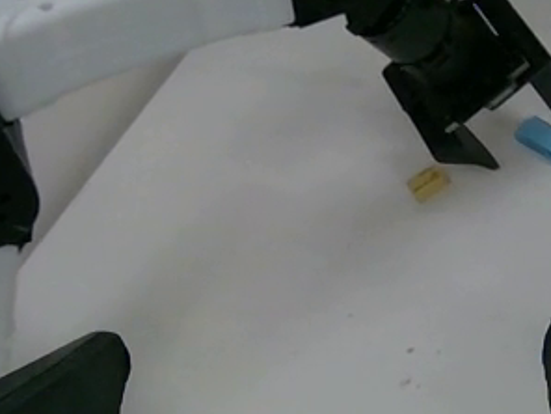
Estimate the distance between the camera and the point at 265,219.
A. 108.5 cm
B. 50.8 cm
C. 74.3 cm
C
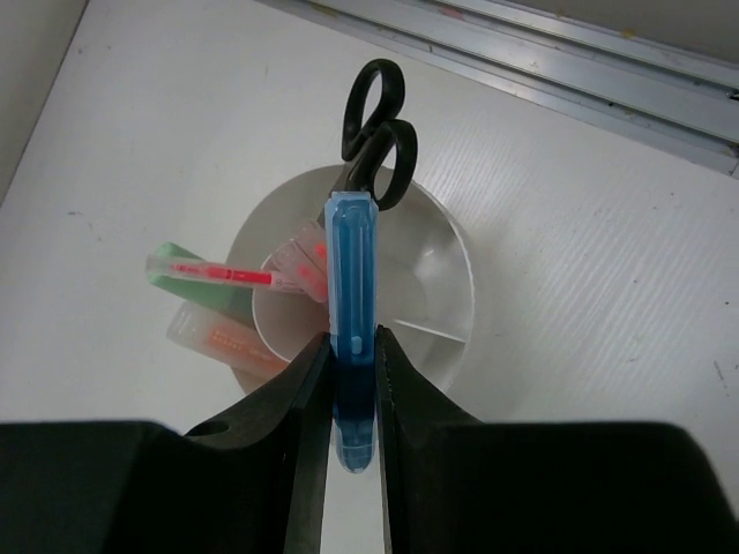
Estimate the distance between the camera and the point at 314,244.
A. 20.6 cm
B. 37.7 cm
A
